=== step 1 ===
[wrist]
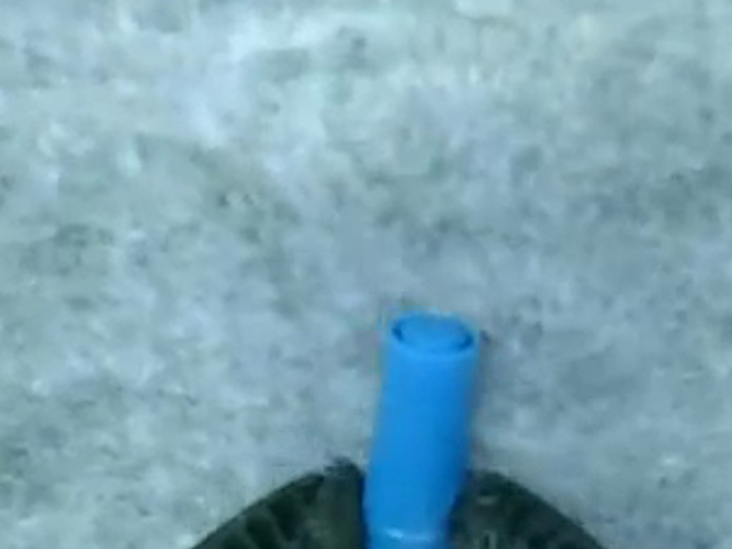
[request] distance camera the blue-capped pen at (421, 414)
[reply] Roughly 10.6cm
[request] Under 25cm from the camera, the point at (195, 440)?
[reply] Yes
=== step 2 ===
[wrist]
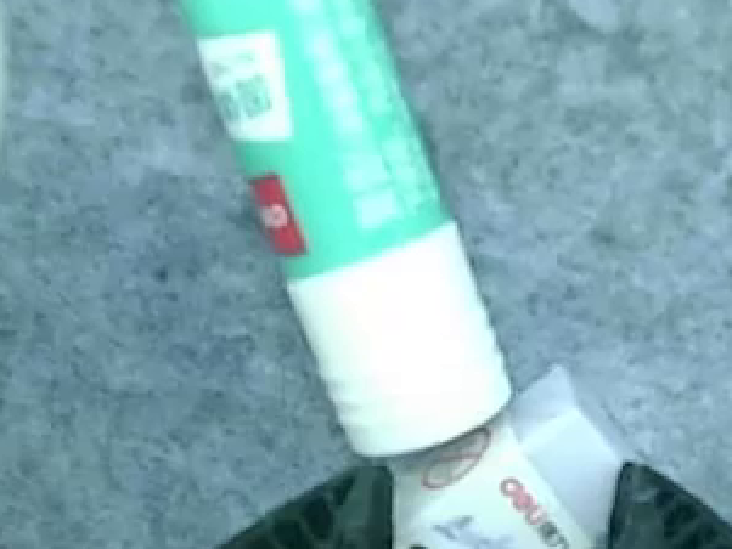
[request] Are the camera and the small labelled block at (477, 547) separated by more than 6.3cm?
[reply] Yes
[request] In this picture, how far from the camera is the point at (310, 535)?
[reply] Roughly 11.5cm
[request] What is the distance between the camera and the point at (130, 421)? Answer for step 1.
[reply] Roughly 11.6cm
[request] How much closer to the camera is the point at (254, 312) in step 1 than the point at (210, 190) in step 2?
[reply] 2.6cm
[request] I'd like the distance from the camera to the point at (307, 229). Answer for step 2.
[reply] Roughly 11.5cm
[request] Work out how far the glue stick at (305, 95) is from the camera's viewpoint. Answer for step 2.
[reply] Roughly 11.1cm
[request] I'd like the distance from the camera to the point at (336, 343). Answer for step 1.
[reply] Roughly 11.1cm
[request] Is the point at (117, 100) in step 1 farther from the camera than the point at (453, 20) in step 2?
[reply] No
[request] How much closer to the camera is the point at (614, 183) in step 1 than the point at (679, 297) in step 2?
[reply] 2.4cm
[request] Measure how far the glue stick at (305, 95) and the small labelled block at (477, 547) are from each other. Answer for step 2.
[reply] Roughly 5.8cm
